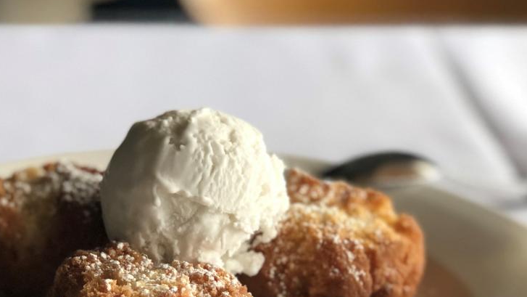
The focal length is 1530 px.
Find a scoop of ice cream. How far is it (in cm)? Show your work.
Pixel: (193, 189)
Endpoints: (104, 178), (288, 202)
Size in pixels = sqrt((288 - 104)^2 + (202 - 178)^2) = 186 px
Real size ≈ 5.5 cm
Distance = focal length * real size / size in pixels = 1530 * 5.5 / 186 = 45.2 cm
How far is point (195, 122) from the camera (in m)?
0.46
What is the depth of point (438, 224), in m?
0.52
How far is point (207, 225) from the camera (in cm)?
45.8
